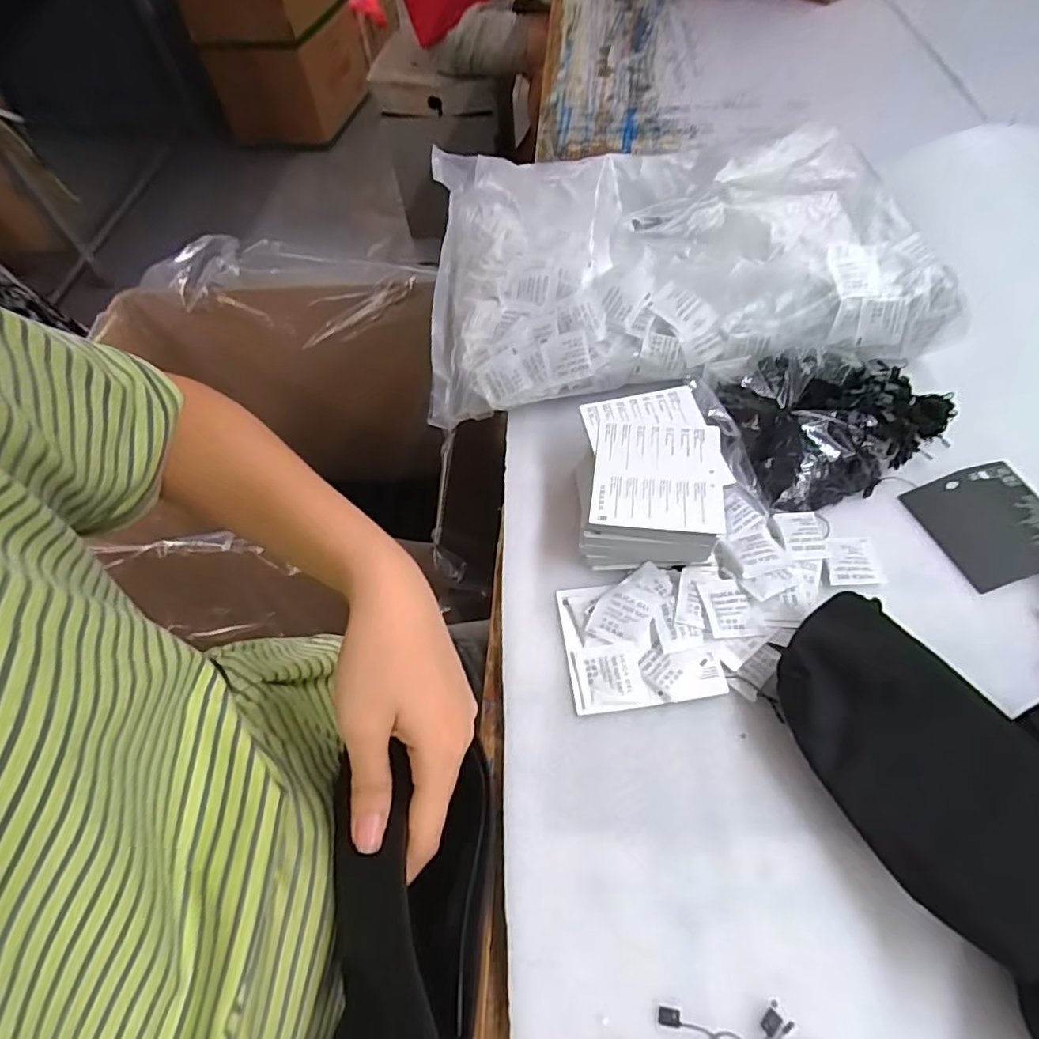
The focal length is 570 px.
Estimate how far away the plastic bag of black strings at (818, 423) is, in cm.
45.6
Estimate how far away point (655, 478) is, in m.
0.409
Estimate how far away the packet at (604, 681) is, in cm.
38.1
